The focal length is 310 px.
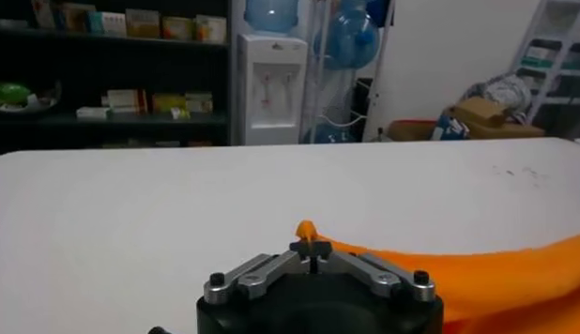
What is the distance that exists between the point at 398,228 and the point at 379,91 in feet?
6.199

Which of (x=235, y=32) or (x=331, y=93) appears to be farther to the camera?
(x=331, y=93)

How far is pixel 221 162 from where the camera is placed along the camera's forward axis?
20.26 inches

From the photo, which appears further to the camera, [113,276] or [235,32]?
[235,32]

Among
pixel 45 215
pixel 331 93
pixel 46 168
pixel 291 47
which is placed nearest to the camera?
pixel 45 215

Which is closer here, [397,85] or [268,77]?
[268,77]

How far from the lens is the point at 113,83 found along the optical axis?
1.648 meters

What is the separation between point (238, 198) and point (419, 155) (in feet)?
1.258

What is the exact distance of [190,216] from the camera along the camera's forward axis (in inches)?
15.15

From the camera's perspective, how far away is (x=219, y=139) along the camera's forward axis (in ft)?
6.126

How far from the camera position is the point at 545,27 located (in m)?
2.144

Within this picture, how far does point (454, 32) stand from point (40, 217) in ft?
7.895

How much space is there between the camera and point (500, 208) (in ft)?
1.502

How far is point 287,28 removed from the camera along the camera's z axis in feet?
4.980

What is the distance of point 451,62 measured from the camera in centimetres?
216.3

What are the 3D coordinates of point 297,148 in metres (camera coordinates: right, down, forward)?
(0.015, -0.034, 0.587)

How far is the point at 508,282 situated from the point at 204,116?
1584 millimetres

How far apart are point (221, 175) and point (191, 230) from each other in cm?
13.0

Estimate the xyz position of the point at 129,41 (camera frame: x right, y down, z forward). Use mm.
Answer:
(-717, -557, 1382)

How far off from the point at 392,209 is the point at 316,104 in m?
1.598

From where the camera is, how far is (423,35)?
2016mm

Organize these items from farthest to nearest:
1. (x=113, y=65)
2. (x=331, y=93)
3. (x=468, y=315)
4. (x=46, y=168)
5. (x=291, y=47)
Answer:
(x=331, y=93)
(x=113, y=65)
(x=291, y=47)
(x=46, y=168)
(x=468, y=315)

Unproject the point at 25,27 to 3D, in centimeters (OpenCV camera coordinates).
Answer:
(-113.9, -60.0, 134.6)
